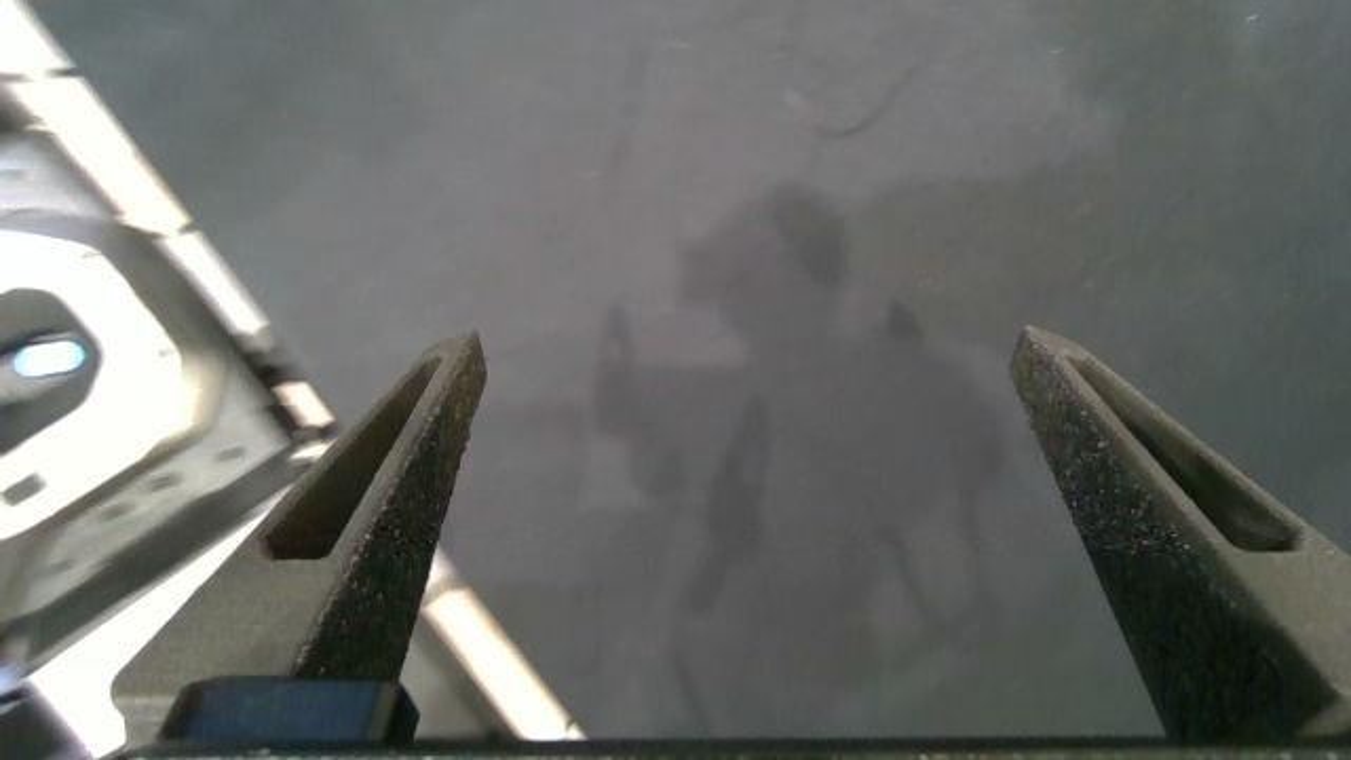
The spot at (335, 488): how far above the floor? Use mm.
About 180 millimetres
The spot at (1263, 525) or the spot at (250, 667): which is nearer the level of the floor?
The spot at (1263, 525)
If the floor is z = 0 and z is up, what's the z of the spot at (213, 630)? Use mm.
About 201 millimetres
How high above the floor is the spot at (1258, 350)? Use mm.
About 0 millimetres
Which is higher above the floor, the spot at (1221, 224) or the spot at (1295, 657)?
The spot at (1295, 657)
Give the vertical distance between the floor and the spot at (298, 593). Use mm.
About 196 millimetres
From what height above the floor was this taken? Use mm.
About 254 millimetres
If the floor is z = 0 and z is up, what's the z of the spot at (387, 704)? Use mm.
About 204 millimetres
